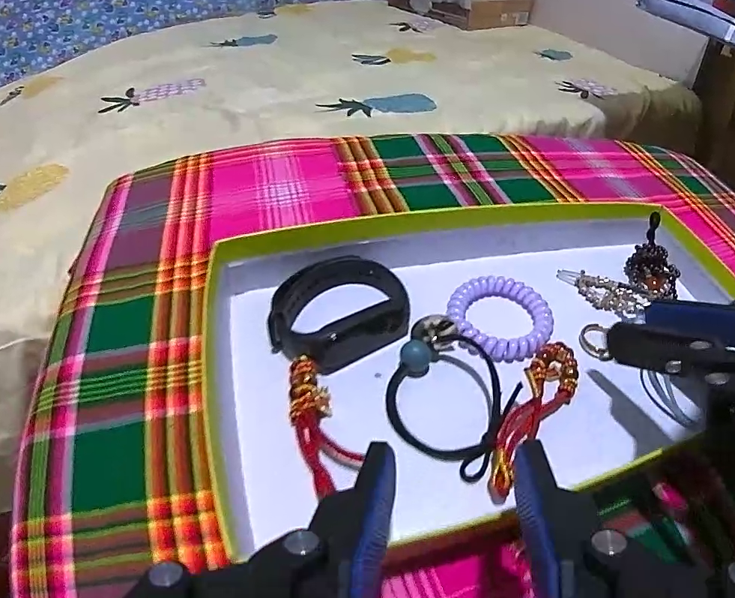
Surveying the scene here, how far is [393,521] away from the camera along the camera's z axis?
147mm

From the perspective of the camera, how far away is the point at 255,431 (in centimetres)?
17.4

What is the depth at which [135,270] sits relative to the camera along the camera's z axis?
24.3cm

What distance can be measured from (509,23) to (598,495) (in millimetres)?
1505

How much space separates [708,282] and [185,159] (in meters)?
0.385

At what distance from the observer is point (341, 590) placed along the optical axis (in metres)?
0.067

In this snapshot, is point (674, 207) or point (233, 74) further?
point (233, 74)

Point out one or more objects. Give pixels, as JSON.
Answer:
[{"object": "black hair tie", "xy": [444, 406]}]

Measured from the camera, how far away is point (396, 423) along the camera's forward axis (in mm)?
173

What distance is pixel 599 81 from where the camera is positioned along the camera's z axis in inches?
35.29

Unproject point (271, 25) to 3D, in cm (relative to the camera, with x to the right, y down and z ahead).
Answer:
(-29.0, -73.6, 107.6)

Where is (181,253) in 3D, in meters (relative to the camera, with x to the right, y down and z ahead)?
(-0.109, -0.027, 0.253)

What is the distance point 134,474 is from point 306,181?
22.0 centimetres

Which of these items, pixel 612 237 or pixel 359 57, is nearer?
pixel 612 237

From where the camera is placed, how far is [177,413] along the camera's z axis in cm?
17.8

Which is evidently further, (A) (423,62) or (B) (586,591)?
(A) (423,62)

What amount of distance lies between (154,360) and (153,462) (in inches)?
2.06

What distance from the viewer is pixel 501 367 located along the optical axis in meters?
0.198
